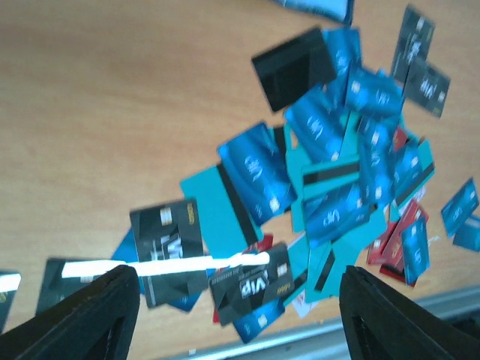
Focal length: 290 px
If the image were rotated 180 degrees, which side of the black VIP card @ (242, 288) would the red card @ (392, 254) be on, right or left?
Left.
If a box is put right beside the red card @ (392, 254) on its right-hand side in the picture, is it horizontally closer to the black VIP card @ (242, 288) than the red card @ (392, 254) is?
No.
